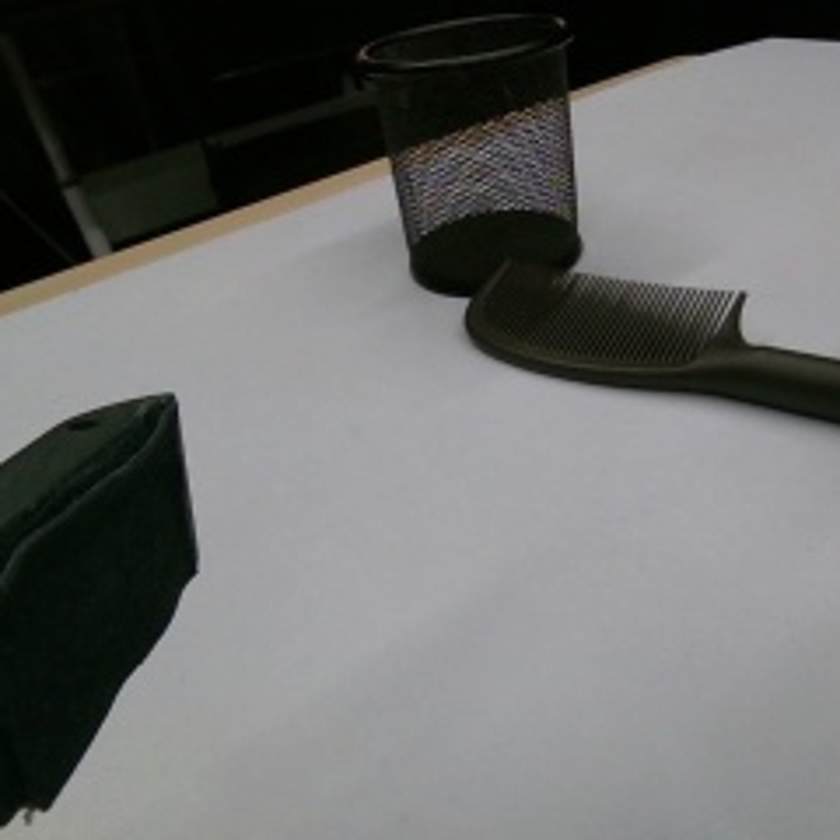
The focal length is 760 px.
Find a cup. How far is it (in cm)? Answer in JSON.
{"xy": [467, 78], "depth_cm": 28.6}
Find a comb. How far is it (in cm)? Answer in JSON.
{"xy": [586, 327], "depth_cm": 29.3}
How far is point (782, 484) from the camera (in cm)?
22.4
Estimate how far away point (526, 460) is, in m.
0.247
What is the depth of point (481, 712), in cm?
17.6
